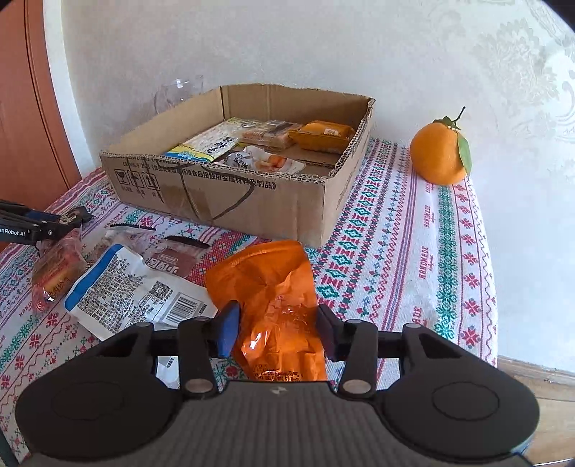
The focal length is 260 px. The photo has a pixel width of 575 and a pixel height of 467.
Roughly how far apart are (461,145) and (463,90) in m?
0.114

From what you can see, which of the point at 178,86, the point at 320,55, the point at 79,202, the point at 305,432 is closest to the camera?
the point at 305,432

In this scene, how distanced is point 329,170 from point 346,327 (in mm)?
219

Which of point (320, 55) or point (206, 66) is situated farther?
point (206, 66)

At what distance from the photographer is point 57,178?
680mm

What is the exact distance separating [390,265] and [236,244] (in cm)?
12.9

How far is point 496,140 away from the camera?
284 millimetres

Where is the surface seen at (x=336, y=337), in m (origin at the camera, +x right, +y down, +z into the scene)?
(0.021, 0.034, 0.096)

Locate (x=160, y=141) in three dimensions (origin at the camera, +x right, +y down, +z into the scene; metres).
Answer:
(-0.159, -0.139, 0.313)

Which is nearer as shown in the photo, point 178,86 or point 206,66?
point 178,86

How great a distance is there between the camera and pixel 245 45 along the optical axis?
0.362 metres

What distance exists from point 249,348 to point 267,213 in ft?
0.347

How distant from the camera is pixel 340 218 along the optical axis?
24.9 cm

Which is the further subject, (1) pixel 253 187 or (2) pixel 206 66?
(2) pixel 206 66

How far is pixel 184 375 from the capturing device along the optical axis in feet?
0.197

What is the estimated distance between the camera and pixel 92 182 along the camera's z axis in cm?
33.4

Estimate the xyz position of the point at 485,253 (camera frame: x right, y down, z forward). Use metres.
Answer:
(0.206, 0.007, 0.212)

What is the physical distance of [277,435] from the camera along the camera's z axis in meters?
0.042

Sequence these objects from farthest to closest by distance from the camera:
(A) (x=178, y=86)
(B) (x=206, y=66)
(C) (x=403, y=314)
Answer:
(B) (x=206, y=66) → (A) (x=178, y=86) → (C) (x=403, y=314)

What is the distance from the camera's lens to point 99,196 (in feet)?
0.970

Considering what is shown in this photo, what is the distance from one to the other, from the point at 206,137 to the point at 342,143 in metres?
0.175

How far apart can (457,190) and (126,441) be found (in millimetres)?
383

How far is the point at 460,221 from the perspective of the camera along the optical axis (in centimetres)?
24.3
